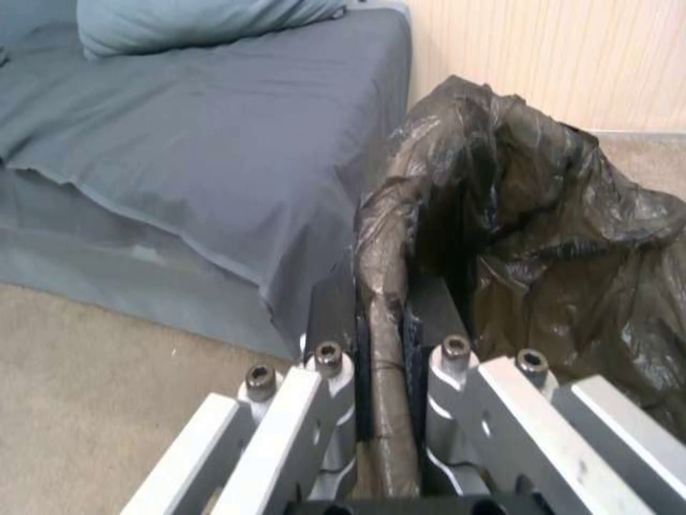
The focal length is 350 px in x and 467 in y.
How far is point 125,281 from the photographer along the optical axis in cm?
68.4

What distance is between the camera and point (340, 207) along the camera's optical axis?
47.6 cm

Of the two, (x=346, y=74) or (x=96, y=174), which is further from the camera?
(x=346, y=74)

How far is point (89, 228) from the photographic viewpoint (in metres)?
0.532

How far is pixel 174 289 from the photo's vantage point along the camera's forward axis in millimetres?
639

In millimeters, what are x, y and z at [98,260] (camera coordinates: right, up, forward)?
(-468, 1, 673)

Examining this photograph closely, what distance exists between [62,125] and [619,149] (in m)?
1.318

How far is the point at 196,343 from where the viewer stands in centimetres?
70.3

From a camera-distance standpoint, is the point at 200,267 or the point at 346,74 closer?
the point at 200,267

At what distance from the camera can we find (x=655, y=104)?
3.132 ft

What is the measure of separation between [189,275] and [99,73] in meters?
0.510

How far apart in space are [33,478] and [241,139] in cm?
53.0

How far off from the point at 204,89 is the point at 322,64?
0.766ft

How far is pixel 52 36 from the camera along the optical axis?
1121 mm

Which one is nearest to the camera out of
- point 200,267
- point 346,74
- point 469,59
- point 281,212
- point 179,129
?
point 281,212

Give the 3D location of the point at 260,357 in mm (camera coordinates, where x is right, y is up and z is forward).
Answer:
(-153, -136, 660)

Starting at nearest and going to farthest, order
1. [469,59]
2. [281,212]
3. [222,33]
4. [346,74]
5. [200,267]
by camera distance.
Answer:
[281,212] → [200,267] → [346,74] → [222,33] → [469,59]

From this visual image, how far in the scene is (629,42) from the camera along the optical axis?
0.909m

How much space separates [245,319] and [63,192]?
30.0 cm

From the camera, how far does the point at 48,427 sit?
2.027 feet

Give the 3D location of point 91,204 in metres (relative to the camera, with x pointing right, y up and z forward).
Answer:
(-0.359, 0.060, 0.500)

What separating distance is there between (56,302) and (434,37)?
1.132m

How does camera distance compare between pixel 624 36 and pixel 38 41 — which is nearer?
pixel 624 36
